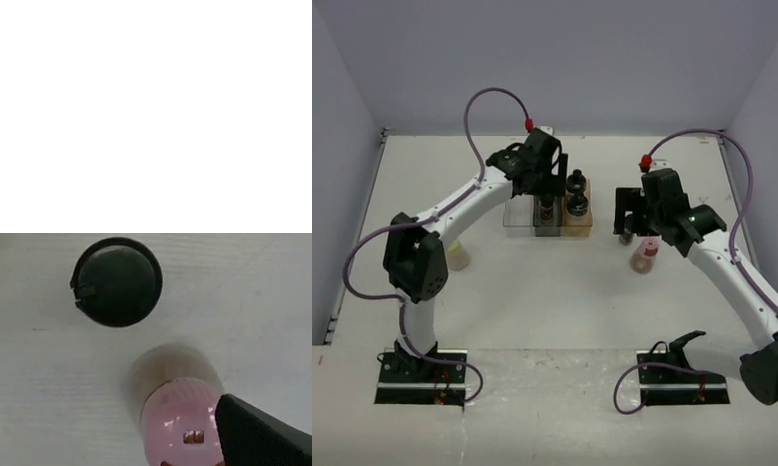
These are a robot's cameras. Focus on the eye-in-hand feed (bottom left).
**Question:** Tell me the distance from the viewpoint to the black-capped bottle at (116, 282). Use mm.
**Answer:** 201 mm or so.

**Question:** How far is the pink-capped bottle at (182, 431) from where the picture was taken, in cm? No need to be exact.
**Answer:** 21 cm.

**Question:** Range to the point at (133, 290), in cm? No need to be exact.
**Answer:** Estimated at 20 cm.

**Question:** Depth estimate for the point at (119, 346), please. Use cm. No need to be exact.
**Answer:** Depth: 31 cm.

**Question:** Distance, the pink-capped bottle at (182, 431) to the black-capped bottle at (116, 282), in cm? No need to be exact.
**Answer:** The distance is about 8 cm.

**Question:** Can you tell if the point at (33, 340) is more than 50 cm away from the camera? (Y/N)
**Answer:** N

